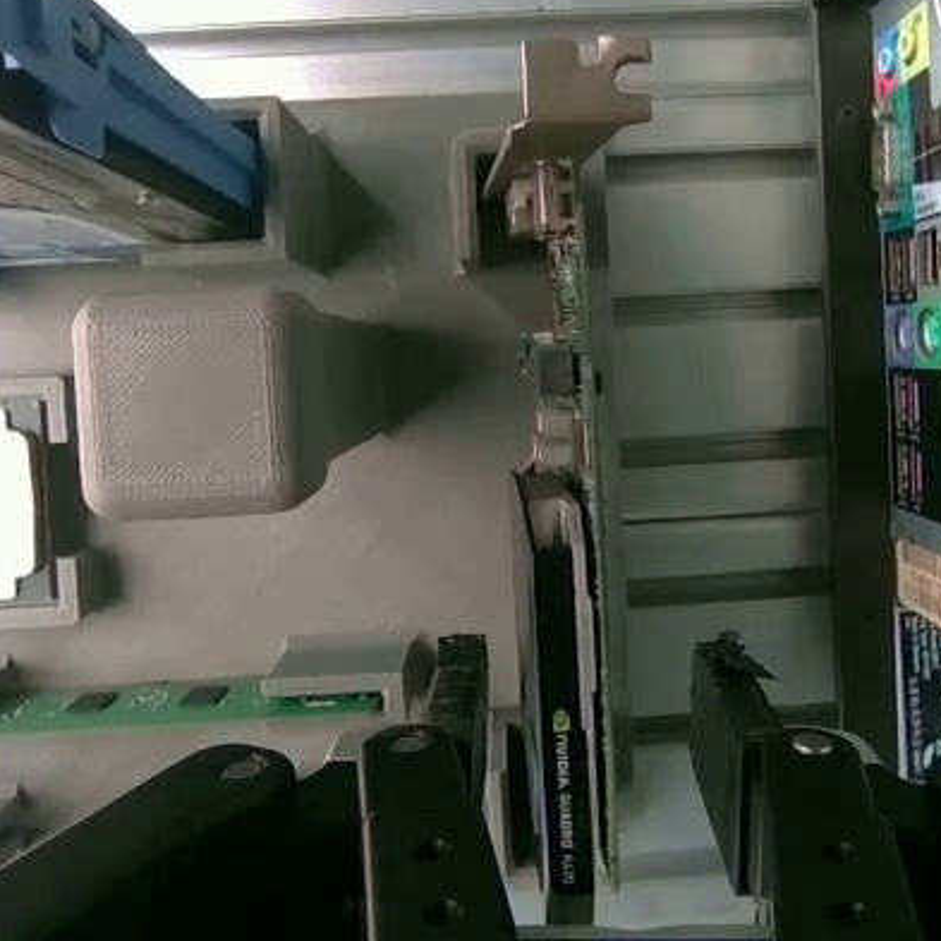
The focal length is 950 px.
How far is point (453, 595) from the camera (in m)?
0.260
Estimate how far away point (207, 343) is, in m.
0.117
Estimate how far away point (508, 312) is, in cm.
25.8
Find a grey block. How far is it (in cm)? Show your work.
Pixel: (221, 396)
Edge pixels: (225, 288), (241, 512)
Size in pixels = √((241 - 225)² + (512 - 288)²) = 225 px
Physical size ≈ 2.8 cm
Depth = focal length · physical size / size in pixels = 950 · 2.8 / 225 = 11.8 cm
